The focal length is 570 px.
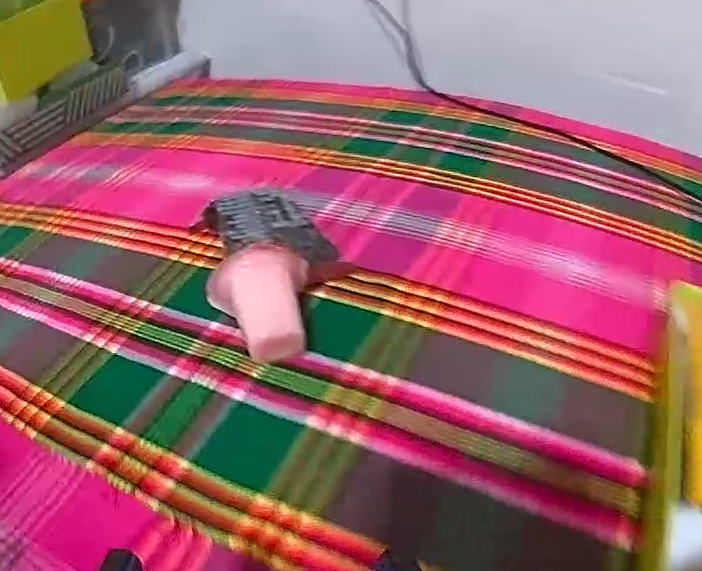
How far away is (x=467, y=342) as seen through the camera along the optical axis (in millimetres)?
262

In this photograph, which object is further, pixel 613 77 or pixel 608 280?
pixel 613 77

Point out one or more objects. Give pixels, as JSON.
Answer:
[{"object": "tray", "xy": [650, 488]}]

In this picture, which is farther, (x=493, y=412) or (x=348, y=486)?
(x=493, y=412)

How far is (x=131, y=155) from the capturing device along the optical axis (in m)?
0.48

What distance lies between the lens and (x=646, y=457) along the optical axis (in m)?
0.21

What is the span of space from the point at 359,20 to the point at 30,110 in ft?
1.41

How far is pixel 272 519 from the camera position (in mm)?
189

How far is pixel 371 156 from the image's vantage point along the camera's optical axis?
1.420 feet

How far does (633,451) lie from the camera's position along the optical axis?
0.686 feet

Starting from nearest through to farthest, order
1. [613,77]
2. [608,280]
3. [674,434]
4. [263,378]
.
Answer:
[674,434], [263,378], [608,280], [613,77]

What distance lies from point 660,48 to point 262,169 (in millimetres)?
501

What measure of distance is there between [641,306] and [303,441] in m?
0.20

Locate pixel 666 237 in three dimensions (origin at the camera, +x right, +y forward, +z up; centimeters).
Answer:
(21.2, 34.4, 4.2)

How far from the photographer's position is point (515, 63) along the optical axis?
66.7 cm

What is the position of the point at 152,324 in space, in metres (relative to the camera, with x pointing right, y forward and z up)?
(-0.101, 0.281, -0.018)

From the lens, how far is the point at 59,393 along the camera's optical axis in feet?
0.80

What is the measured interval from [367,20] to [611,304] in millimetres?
575
